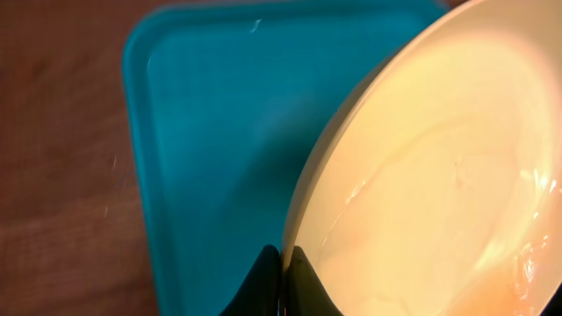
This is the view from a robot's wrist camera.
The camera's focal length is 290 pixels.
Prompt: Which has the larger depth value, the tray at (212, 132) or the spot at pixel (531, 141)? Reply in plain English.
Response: Looks like the tray at (212, 132).

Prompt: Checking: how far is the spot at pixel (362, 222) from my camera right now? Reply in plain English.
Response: 106 millimetres or so.

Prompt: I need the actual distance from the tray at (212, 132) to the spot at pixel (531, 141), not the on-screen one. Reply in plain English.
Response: Around 213 millimetres, point to point.

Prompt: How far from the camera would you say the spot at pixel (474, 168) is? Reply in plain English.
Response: 134 millimetres.

